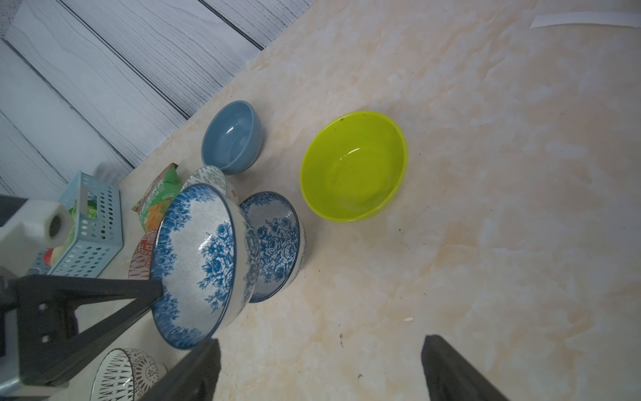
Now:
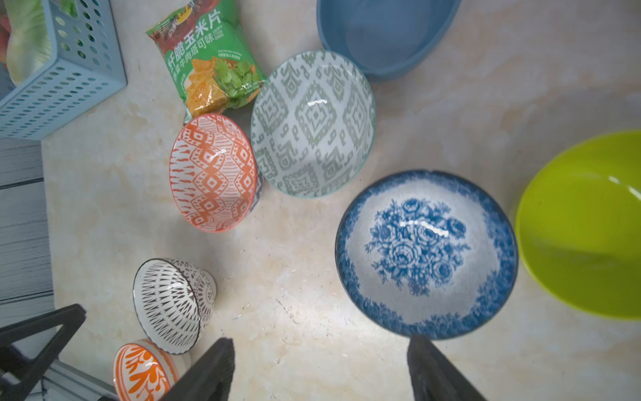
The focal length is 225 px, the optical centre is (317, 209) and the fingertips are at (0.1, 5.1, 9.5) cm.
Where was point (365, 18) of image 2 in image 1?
[225, 145]
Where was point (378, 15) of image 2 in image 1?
[234, 142]
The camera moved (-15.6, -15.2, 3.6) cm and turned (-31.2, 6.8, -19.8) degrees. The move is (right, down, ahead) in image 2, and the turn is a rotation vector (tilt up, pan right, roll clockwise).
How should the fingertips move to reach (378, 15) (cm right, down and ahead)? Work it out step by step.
Match in image 1: (234, 142)
Lens distortion: small
Corrected for the turn = (234, 142) rotated by (31.2, -6.8, 19.8) degrees = (224, -102)
Shift in x = 224 − 378 = -154 px
Pixels from centre = 224 − 317 = -93 px
Depth = (focal length × move right − pixels from centre × move ahead) ÷ shift = (225 × (-15.6) − (-93) × 3.6) ÷ (-154) = (-3510 − (-334.8)) ÷ (-154) = -3175.2 ÷ (-154) = 20.6 cm
Right of the camera ≈ 5.6 cm
Down from the camera ≈ -16.7 cm
From the fingertips = (right, down, depth) − fingertips = (5.6, -16.7, 20.6) − (0.1, 5.1, 9.5) = (5.5, -21.8, 11.1) cm
Would closing now pinch that exact spot? no
